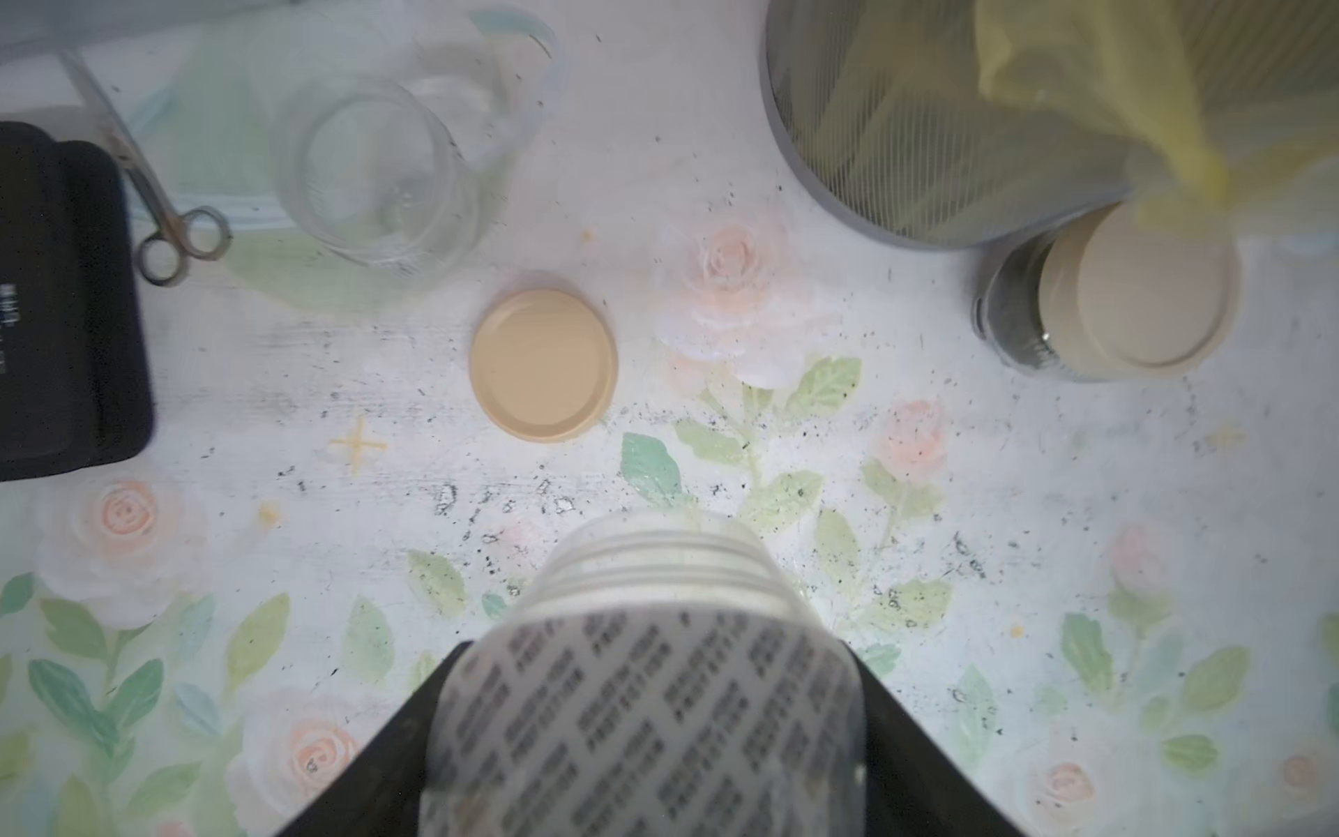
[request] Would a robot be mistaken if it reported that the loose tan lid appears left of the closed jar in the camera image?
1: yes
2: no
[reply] 2
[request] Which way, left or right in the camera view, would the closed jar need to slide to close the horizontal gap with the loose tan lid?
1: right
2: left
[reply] 2
